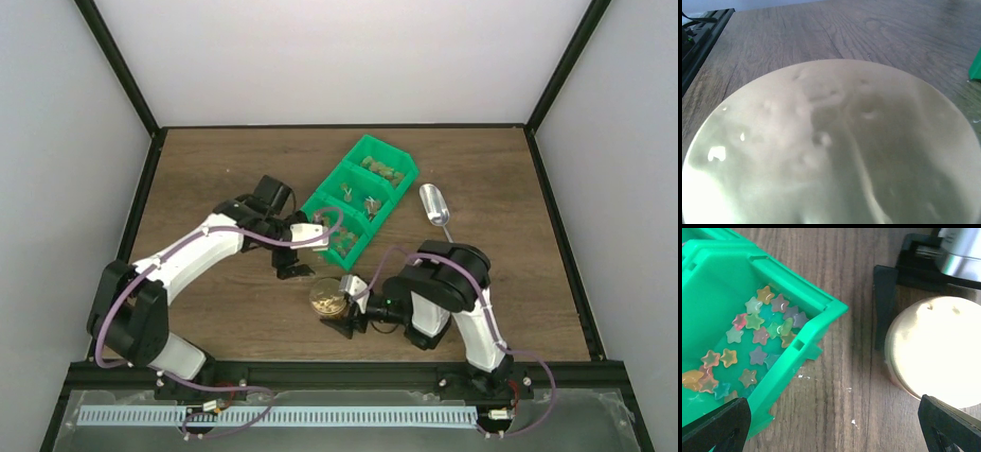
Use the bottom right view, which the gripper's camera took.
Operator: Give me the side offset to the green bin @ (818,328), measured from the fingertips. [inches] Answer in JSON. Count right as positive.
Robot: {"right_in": -0.5}
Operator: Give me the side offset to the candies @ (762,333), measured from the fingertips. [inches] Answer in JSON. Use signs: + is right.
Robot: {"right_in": -3.3}
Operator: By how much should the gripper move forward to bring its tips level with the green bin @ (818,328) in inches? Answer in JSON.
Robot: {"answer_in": 2.1}
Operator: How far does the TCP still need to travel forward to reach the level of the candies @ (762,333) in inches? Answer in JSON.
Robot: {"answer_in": 4.9}
